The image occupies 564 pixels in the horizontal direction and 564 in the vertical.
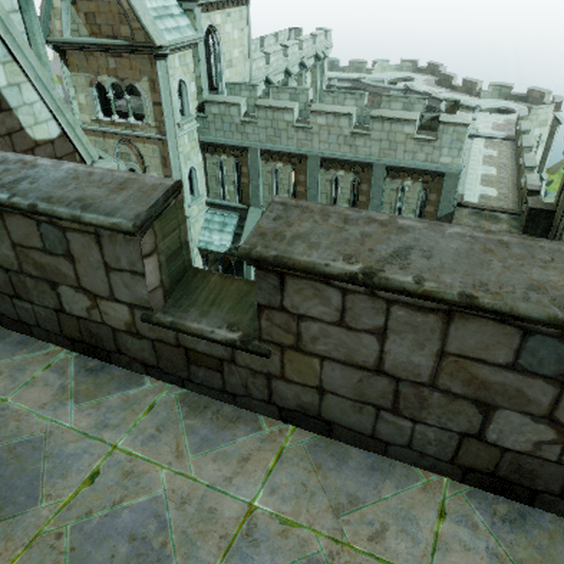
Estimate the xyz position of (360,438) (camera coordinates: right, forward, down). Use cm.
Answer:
(60, 361, 119)

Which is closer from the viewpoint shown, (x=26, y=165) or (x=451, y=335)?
(x=451, y=335)

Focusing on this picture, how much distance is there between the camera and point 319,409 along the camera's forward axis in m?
3.62

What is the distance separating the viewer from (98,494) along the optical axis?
339 cm

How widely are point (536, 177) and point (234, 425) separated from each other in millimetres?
26898

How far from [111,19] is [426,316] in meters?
22.0

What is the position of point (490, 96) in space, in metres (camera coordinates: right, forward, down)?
(20.98, 45.60, -18.79)

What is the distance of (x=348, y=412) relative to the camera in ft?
11.5

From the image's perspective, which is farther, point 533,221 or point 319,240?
point 533,221

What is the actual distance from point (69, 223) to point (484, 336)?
3.05 m

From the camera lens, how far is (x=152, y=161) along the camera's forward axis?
897 inches

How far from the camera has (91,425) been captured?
3.86 metres

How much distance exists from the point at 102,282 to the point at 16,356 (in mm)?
1523

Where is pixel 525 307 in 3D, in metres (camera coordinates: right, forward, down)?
(1.30, 2.49, 0.13)

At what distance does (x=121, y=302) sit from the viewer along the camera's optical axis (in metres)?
3.85

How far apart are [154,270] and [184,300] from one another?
40cm

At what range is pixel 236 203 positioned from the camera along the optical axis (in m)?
25.4

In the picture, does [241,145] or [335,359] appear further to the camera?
[241,145]

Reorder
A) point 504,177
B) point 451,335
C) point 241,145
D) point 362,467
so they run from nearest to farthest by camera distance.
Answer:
point 451,335, point 362,467, point 241,145, point 504,177

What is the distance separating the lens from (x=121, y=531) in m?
3.18

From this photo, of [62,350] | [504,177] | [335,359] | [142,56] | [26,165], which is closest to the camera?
[335,359]

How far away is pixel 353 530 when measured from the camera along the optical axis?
10.4 ft

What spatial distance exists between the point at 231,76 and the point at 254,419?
83.2ft
